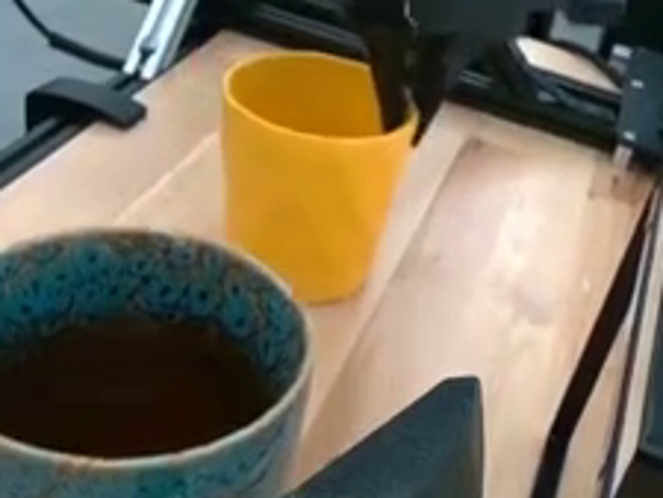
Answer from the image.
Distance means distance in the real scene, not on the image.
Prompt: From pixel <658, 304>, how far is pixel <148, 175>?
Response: Pixel <658, 304> and pixel <148, 175> sit about 38.6 cm from each other.

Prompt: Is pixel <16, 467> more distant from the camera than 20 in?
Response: no

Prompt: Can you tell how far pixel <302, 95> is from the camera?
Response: Pixel <302, 95> is at a depth of 50.0 cm.

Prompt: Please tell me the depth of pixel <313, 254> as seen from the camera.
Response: The camera is separated from pixel <313, 254> by 46.4 cm.

